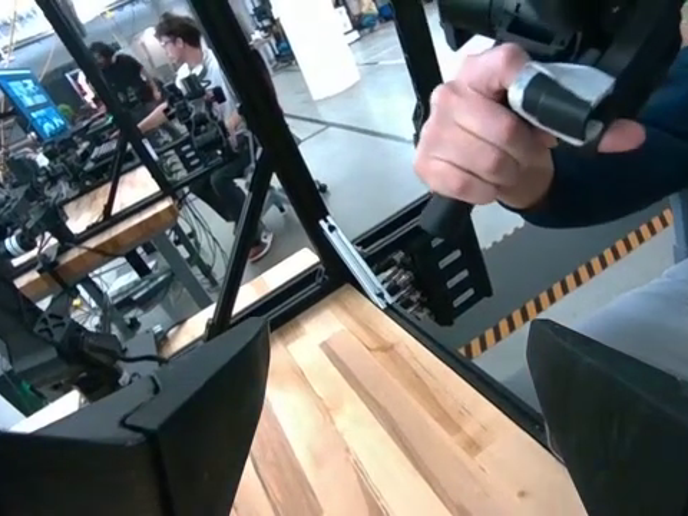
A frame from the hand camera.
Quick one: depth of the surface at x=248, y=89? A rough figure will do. The depth is 579 millimetres.
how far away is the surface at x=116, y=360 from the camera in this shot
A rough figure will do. I'd say 647 millimetres.
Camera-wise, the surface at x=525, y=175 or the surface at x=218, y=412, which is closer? Going with the surface at x=218, y=412.
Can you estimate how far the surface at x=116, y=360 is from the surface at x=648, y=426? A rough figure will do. About 691 millimetres apart.
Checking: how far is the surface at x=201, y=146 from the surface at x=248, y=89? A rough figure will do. It's about 1476 millimetres.
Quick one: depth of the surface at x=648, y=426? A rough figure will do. About 66 millimetres.
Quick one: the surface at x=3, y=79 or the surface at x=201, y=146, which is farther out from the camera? The surface at x=3, y=79 is deeper.
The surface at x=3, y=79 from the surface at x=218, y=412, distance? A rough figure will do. Approximately 3172 millimetres.
